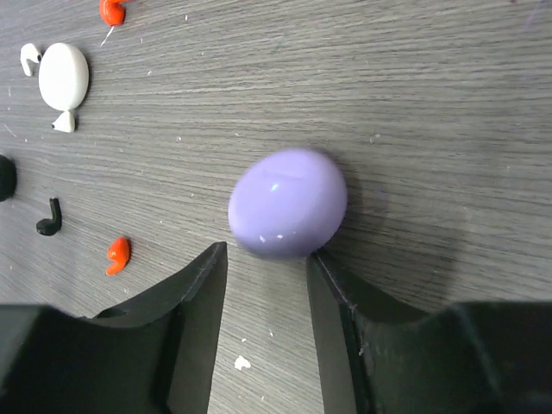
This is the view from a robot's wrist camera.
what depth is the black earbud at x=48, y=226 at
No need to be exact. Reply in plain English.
It's about 28 centimetres away.
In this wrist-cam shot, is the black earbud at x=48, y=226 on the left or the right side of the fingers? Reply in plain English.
Pretty sure it's left.
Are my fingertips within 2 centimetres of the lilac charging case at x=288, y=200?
no
